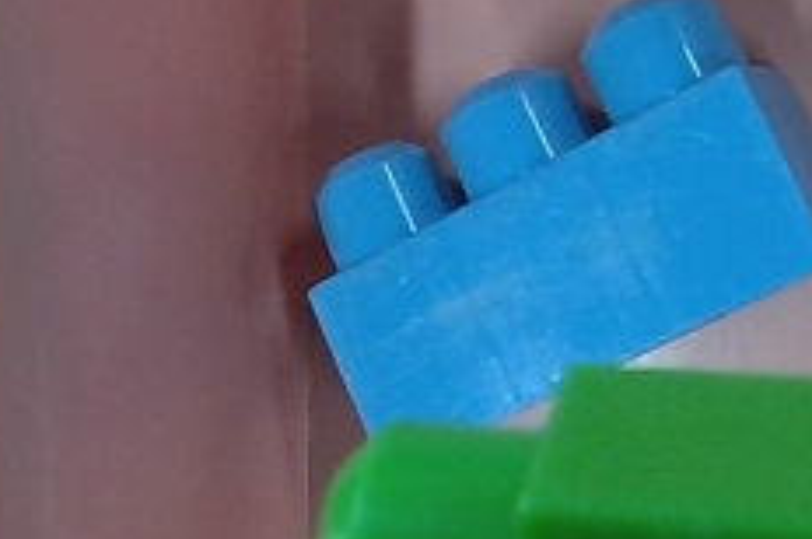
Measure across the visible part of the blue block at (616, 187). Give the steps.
Physical span ~ 9.7 cm
Opposite edges: (323, 328), (797, 102)
Span in pixels = sqrt((797 - 323)**2 + (328 - 102)**2) = 525 px
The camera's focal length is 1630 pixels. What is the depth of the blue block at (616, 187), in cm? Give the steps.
Depth = focal length * physical span / span in pixels = 1630 * 9.7 / 525 = 30.1 cm
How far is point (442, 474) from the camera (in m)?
0.140
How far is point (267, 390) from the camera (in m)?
0.335
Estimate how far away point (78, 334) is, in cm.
28.4
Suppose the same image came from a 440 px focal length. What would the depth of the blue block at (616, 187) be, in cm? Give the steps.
Depth = focal length * physical span / span in pixels = 440 * 9.7 / 525 = 8.1 cm
